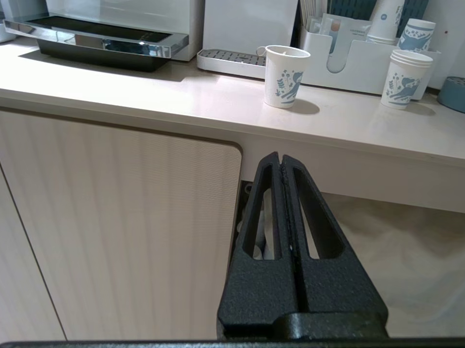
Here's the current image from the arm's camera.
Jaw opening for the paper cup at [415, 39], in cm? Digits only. 5.7
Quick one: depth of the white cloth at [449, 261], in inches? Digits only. 29.2
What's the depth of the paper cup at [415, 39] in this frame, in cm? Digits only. 63.1
